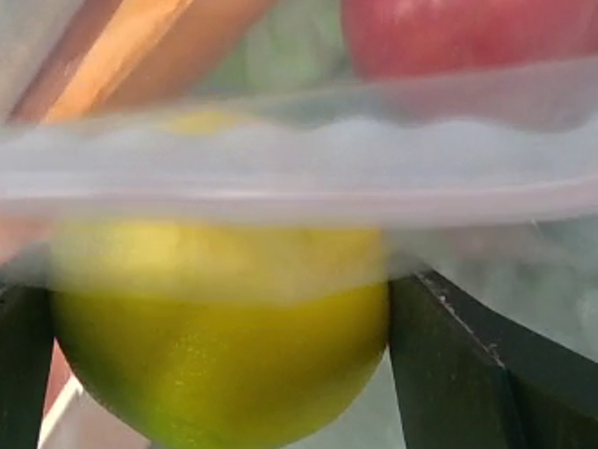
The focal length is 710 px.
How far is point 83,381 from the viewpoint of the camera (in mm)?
133

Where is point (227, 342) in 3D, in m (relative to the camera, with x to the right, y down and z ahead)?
(-0.012, 0.020, 0.119)

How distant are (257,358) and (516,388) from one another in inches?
1.85

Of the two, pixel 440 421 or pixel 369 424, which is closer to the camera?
pixel 440 421

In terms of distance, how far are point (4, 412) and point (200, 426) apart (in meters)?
0.034

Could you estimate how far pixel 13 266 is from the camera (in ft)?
0.375

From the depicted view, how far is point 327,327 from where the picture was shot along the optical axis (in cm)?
12.6

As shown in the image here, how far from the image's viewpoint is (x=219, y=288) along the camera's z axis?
118 millimetres

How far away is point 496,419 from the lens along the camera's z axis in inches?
3.69

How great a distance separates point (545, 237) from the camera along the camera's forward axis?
0.226 m

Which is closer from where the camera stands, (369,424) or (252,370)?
(252,370)

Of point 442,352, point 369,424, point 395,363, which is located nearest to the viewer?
point 442,352

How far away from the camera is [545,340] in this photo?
3.92 inches

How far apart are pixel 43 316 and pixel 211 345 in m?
0.033

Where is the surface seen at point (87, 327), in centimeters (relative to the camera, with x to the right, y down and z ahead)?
(-3.8, 1.8, 12.3)

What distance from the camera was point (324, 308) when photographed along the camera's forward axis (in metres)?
0.125

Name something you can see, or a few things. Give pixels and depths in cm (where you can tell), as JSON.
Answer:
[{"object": "zip strip", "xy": [417, 157]}, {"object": "yellow-green fruit", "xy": [219, 354], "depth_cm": 12.0}]
